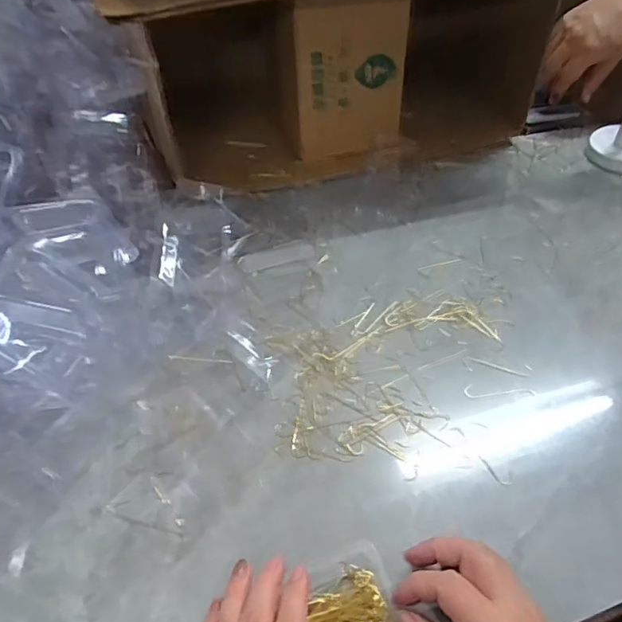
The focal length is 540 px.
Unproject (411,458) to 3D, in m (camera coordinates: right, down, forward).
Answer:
(0.082, 0.121, 0.427)

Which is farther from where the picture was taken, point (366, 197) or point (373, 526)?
point (366, 197)

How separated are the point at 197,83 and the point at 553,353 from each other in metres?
0.719

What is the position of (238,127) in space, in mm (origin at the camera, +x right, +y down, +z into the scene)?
(-118, -303, 962)

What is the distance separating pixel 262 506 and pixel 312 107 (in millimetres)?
507

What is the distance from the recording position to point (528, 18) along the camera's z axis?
0.736 m

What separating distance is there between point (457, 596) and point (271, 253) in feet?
1.375

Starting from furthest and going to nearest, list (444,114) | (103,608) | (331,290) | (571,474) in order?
(444,114) → (331,290) → (571,474) → (103,608)

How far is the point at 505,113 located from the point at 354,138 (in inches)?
9.07

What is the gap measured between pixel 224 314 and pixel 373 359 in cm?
15.1

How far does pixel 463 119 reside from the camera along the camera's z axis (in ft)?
2.749

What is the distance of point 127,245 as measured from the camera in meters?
0.528

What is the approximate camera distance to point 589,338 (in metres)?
0.524

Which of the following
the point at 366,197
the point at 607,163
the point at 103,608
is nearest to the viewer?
the point at 103,608

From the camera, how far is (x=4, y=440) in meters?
0.436

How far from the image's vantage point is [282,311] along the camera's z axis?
55.3 cm

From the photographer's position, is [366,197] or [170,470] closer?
[170,470]

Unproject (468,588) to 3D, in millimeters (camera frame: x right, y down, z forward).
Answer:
(93, 163, 297)

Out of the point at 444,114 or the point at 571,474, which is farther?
the point at 444,114

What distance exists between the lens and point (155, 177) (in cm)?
62.8

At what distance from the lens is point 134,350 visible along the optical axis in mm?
493

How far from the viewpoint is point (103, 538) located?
38.7cm

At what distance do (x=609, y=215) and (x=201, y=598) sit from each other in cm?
64.4
